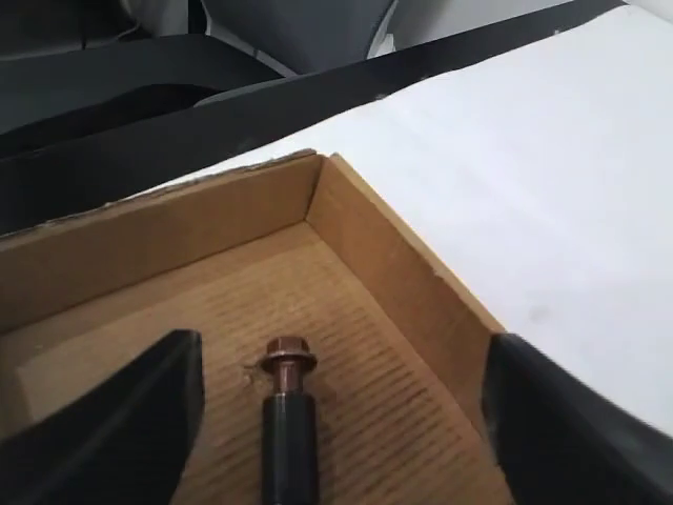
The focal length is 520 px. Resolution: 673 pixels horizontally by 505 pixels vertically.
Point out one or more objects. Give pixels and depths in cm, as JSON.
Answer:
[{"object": "cardboard box", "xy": [388, 262], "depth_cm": 21.2}]

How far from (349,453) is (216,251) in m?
0.098

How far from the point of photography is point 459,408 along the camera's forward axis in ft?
0.660

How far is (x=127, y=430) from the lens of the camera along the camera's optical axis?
0.081 meters

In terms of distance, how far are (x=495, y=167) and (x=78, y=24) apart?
5.111 ft

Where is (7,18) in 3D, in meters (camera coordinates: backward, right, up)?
(-1.470, -0.926, 0.595)

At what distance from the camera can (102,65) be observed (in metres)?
0.786

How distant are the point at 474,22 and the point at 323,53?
21.1 centimetres

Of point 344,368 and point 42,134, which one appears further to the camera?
point 42,134

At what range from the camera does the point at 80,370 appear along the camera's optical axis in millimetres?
186

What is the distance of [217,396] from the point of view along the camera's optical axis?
7.48 inches

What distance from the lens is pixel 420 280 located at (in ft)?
0.657

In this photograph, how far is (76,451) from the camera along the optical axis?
6.9 centimetres

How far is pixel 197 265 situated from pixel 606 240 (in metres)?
0.219

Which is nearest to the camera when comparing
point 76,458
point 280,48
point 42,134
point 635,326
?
point 76,458

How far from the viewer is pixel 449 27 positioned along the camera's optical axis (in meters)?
0.747

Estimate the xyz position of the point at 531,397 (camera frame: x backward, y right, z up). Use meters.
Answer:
(-0.095, 0.035, -0.030)

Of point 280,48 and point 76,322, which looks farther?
point 280,48
